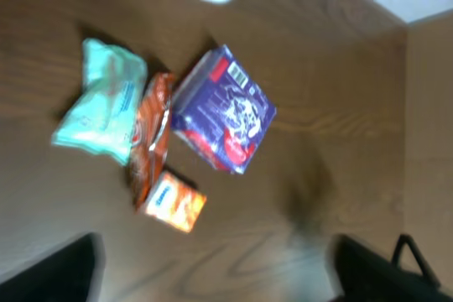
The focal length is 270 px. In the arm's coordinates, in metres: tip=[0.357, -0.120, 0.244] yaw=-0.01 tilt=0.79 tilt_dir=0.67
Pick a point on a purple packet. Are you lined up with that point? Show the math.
Purple packet: pixel (224, 110)
Going straight down, the gripper lands at: (70, 182)
Offset right in the picture ~ 0.160 m
Offset up in the picture ~ 0.087 m
Picture right, in the arm's axes = (cos(yaw), sin(yaw)) = (cos(-0.01), sin(-0.01)) = (1.000, -0.010)
Picture up, in the arm's axes = (-sin(yaw), cos(yaw)) = (0.010, 1.000)
Move = offset right * picture right + offset up * picture up = 0.160 * (1.000, -0.010) + 0.087 * (0.010, 1.000) = (0.161, 0.085) m
Target = tip + move = (0.357, -0.120) + (0.161, 0.085) = (0.518, -0.035) m
Length of the move = sqrt(0.161**2 + 0.085**2) = 0.182 m
Lined up (within 0.02 m)? 0.182 >= 0.02, so no
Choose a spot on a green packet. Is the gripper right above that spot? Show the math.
Green packet: pixel (96, 130)
Going straight down, the gripper lands at: (70, 182)
Offset right in the picture ~ 0.016 m
Offset up in the picture ~ 0.055 m
Picture right, in the arm's axes = (cos(yaw), sin(yaw)) = (cos(-0.01), sin(-0.01)) = (1.000, -0.010)
Picture up, in the arm's axes = (-sin(yaw), cos(yaw)) = (0.010, 1.000)
Move = offset right * picture right + offset up * picture up = 0.016 * (1.000, -0.010) + 0.055 * (0.010, 1.000) = (0.017, 0.055) m
Target = tip + move = (0.357, -0.120) + (0.017, 0.055) = (0.374, -0.065) m
Length of the move = sqrt(0.017**2 + 0.055**2) = 0.058 m
Lined up (within 0.02 m)? 0.058 >= 0.02, so no
